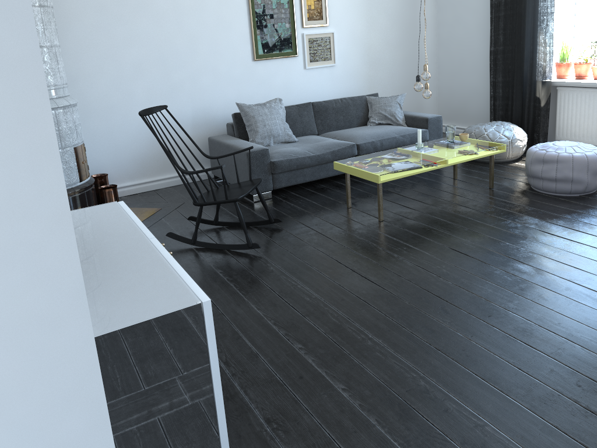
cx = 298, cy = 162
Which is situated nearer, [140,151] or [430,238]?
[430,238]

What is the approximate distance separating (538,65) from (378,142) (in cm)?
202

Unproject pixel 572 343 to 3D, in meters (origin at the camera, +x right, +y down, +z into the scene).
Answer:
(1.24, 0.82, 2.32)

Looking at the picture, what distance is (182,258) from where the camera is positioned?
141 inches

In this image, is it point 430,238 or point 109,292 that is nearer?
point 430,238

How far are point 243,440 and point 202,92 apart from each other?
4.04 metres

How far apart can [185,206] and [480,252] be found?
104 inches

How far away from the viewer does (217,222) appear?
4.11m

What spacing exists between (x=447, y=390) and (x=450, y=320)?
53cm

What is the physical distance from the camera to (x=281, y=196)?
480 centimetres

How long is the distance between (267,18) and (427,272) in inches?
141

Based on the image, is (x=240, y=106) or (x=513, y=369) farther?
(x=240, y=106)

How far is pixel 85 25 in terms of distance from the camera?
15.7 feet

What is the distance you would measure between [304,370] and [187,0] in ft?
13.3

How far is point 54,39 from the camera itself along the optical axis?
13.9ft

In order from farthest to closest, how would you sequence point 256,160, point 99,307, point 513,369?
point 99,307 → point 256,160 → point 513,369

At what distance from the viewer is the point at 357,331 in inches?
100.0

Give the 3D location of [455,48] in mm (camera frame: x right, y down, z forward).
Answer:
(2046, -1490, 6711)

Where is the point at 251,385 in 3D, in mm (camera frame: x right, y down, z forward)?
(-201, 955, 2199)

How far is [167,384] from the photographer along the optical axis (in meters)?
1.43

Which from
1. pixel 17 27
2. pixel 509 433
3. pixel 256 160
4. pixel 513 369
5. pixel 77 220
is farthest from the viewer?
pixel 77 220

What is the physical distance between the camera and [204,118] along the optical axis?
5506 mm

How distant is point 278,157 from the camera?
4.75 meters
